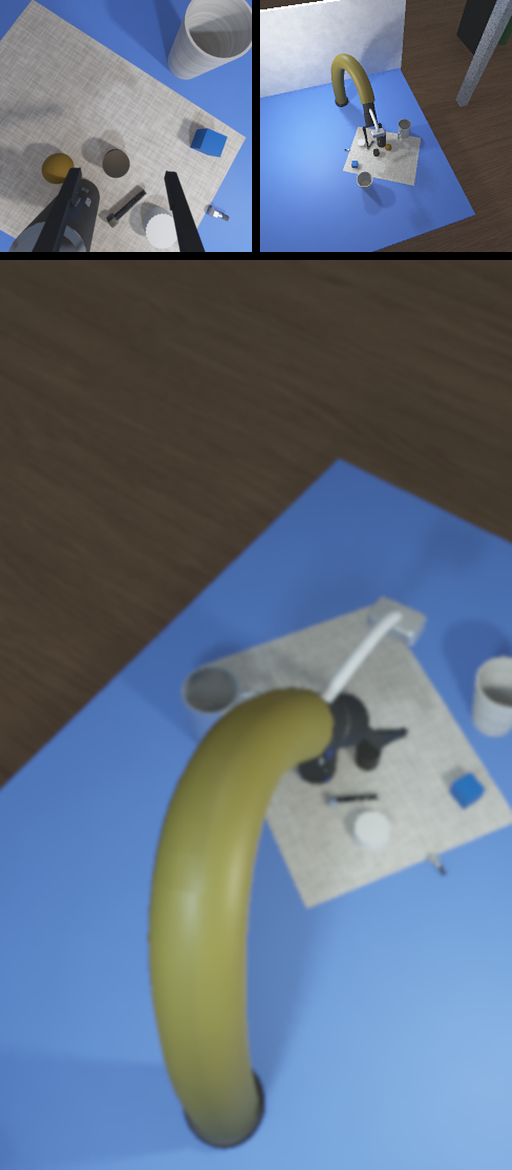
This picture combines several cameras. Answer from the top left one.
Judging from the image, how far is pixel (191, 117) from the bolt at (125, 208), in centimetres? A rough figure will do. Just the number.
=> 17
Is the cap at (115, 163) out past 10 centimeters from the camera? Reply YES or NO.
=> YES
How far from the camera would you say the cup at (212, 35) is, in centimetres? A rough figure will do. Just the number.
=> 24
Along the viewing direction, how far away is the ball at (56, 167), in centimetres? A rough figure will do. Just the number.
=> 21
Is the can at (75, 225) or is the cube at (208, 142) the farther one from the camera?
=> cube
